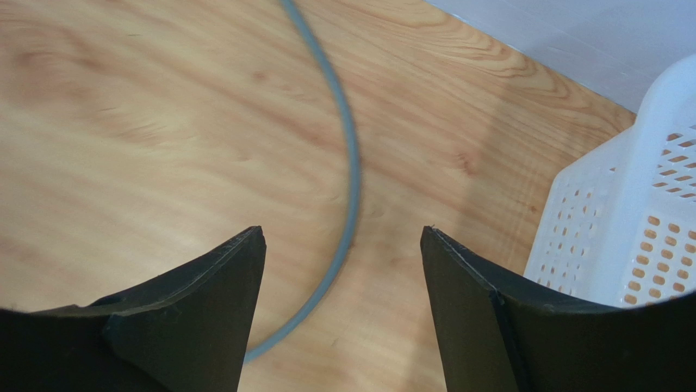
In which lateral direction, left or right, does the basket at (621, 220) sit relative to the gripper?
Answer:
Should be right.
Quick one: depth of the basket at (621, 220) (mm)?
Answer:
Its depth is about 143 mm.
